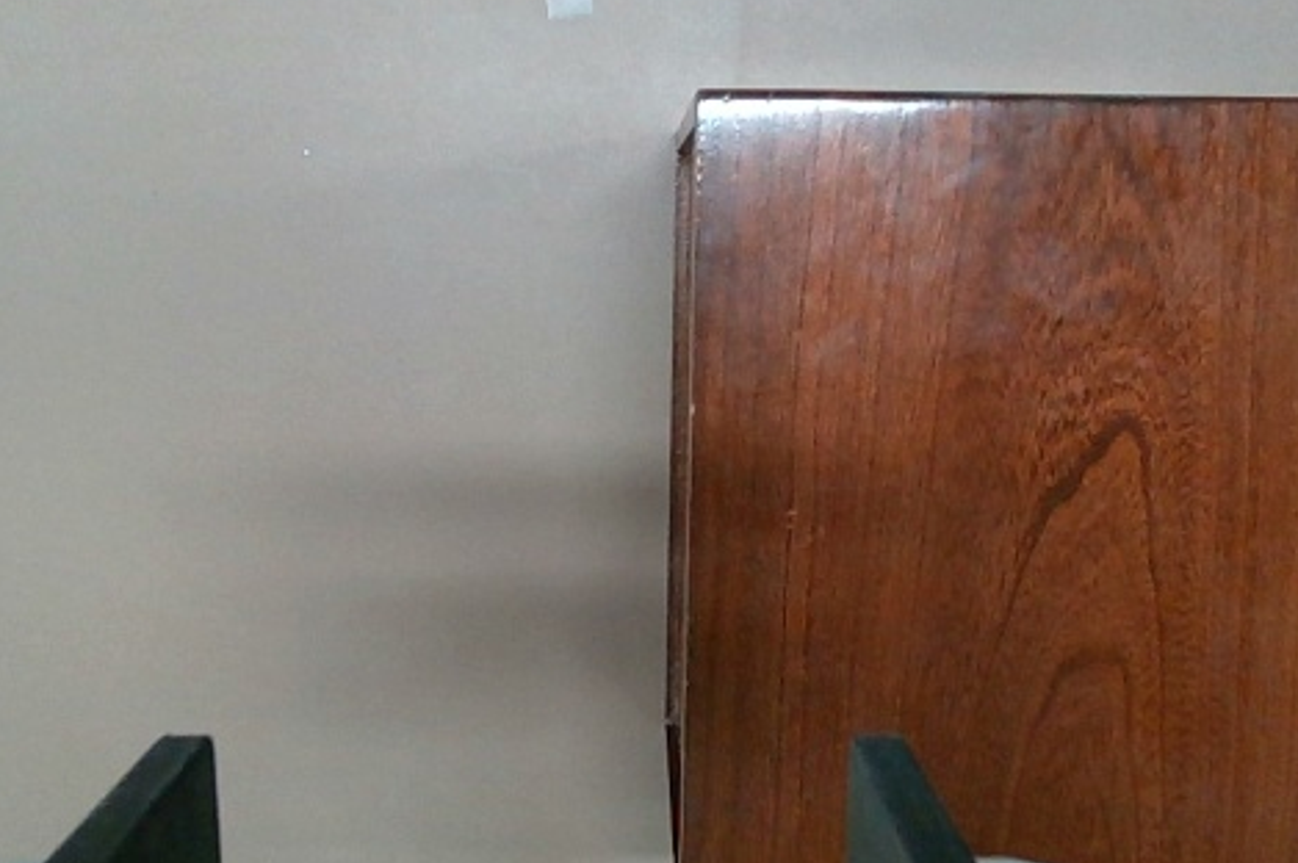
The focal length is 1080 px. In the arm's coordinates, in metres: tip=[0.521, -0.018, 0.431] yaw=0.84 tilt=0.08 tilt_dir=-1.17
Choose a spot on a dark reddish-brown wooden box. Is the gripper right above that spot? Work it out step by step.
Dark reddish-brown wooden box: pixel (1039, 369)
Where the gripper would land: (610, 350)
Offset right in the picture ≈ 0.160 m
Offset up in the picture ≈ 0.021 m
Picture right, in the arm's axes = (cos(yaw), sin(yaw)) = (cos(0.84), sin(0.84)) = (0.667, 0.745)
Picture up, in the arm's axes = (-sin(yaw), cos(yaw)) = (-0.745, 0.667)
Move = offset right × picture right + offset up × picture up = 0.160 × (0.667, 0.745) + 0.021 × (-0.745, 0.667) = (0.091, 0.133) m
Goal = tip + move = (0.521, -0.018) + (0.091, 0.133) = (0.612, 0.115) m
Length of the move = √(0.091² + 0.133²) = 0.161 m
Lined up (within 0.02 m)? 0.161 ≥ 0.02, so no
